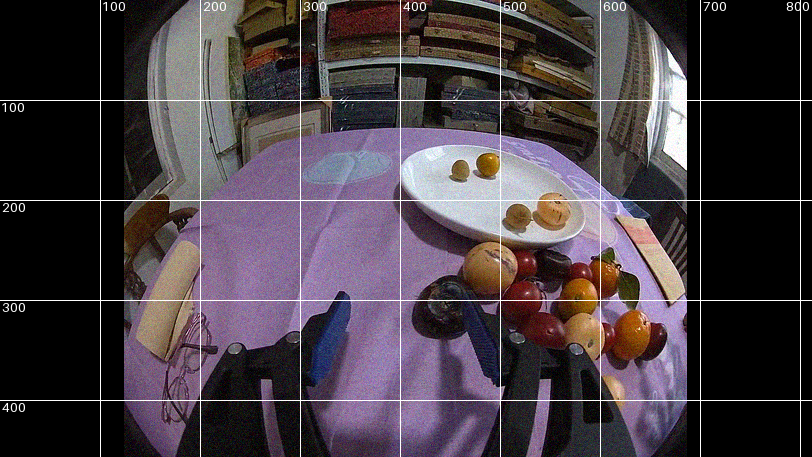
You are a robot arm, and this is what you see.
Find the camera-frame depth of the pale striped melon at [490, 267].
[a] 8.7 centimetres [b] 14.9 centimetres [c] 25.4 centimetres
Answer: b
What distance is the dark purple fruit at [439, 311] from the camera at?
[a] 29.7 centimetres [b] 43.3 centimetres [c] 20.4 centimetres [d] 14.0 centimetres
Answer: d
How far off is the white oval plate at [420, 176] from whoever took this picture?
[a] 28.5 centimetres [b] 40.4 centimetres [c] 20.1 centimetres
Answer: a
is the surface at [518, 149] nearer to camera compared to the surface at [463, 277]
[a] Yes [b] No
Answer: b
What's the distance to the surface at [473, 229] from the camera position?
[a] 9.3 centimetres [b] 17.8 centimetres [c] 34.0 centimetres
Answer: b
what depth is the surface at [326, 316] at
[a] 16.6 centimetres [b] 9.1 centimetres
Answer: b
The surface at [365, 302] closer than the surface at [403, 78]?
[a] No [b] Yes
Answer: b
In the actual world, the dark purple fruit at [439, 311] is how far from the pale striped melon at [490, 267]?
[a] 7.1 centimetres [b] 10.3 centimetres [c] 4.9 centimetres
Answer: c
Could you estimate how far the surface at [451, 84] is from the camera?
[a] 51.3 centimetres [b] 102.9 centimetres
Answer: b
